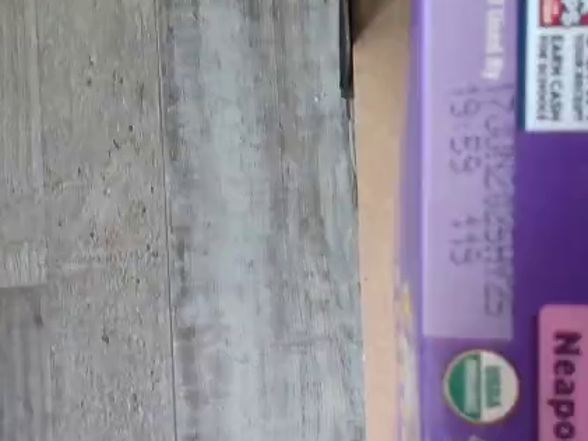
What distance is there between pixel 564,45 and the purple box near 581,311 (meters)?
0.035

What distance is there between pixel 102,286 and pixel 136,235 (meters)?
0.029

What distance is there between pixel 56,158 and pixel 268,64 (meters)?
0.108

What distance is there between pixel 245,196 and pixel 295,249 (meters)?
0.034

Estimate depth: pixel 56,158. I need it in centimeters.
39.8

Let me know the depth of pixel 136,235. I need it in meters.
0.394

